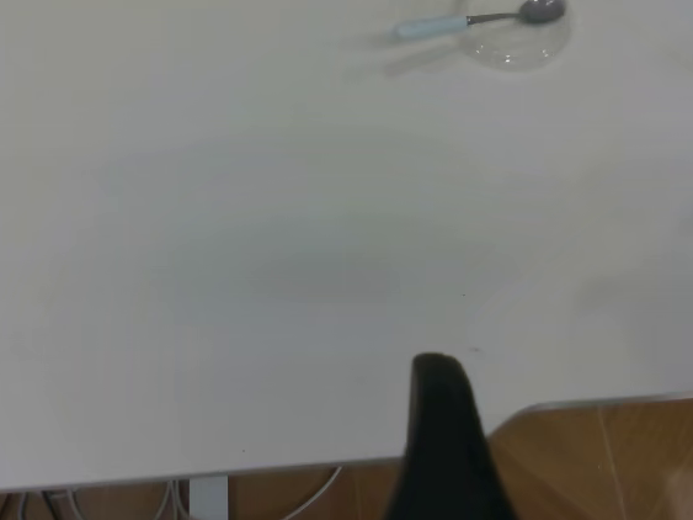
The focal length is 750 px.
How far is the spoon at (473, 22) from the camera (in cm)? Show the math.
Real size ≈ 12.9 cm
Opposite edges: (399, 38), (565, 3)
Size in the image = √((565 − 399)² + (38 − 3)²) = 170 px
Distance = focal length × real size ÷ size in the image = 750 × 12.9 ÷ 170 = 56.9 cm
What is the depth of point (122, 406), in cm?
47.3
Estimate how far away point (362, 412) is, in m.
0.461
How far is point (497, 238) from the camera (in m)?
0.506
